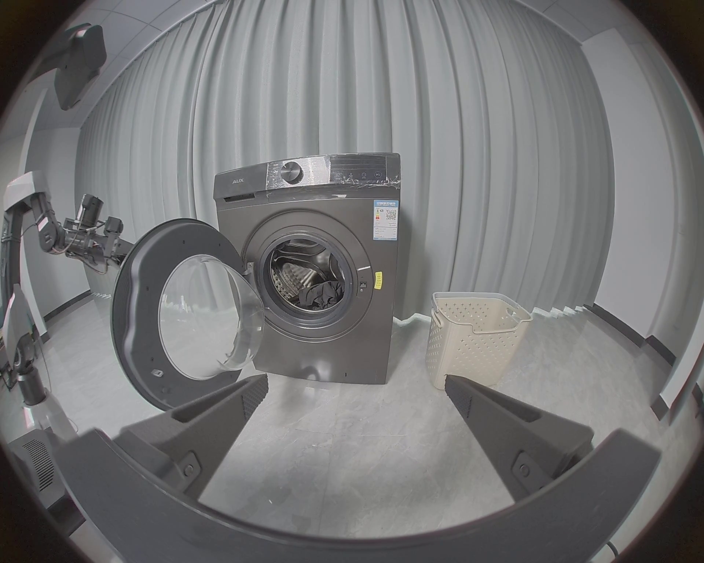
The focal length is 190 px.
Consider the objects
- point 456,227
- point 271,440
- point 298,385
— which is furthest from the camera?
point 456,227

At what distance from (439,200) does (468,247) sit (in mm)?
343

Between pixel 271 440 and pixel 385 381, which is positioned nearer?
pixel 271 440

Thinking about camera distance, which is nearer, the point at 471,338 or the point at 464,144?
the point at 471,338

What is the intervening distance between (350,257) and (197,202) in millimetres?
1202

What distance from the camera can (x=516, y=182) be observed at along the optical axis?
2.828 feet

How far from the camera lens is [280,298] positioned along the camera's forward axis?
0.705 m

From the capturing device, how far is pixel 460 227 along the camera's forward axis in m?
1.021

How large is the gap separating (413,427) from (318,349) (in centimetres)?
45.4

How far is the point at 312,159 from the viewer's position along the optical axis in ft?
1.530

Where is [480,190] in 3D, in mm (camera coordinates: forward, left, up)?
(908, -747, 526)

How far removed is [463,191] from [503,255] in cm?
50.1

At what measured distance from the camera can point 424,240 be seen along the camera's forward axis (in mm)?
1081

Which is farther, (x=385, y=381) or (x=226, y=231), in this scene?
(x=385, y=381)

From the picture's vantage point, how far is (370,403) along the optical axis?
0.667 meters

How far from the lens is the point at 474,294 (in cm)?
79.4

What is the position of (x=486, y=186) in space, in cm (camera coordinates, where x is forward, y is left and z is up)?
(89.2, -78.5, 55.4)

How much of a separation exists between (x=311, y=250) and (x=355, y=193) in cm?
43.1

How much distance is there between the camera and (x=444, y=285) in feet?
3.756

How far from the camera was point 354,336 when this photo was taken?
65.3 cm

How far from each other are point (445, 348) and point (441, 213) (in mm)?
763

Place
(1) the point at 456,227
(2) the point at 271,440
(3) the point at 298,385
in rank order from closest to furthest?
1. (2) the point at 271,440
2. (3) the point at 298,385
3. (1) the point at 456,227

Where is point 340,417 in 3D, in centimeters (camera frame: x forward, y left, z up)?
(60.7, 4.1, -50.5)
